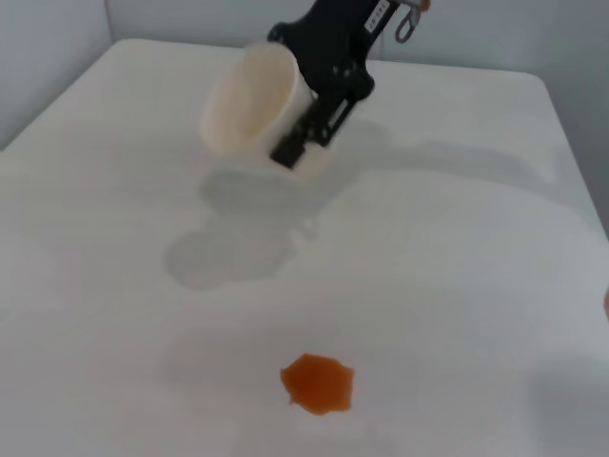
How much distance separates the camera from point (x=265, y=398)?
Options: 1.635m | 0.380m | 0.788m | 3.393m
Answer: 0.380m
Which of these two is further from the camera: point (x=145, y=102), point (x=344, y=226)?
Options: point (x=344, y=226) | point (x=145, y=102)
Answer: point (x=145, y=102)
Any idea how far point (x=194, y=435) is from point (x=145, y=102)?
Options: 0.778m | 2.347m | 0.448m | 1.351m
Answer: 0.448m
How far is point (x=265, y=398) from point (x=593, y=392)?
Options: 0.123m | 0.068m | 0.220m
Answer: 0.220m
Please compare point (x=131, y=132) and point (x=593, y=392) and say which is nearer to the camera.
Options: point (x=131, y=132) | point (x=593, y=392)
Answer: point (x=593, y=392)
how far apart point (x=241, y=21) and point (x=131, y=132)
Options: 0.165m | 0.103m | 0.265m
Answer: 0.265m
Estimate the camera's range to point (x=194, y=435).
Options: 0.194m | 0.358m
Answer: 0.358m
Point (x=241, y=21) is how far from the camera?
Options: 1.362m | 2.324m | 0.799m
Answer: 0.799m
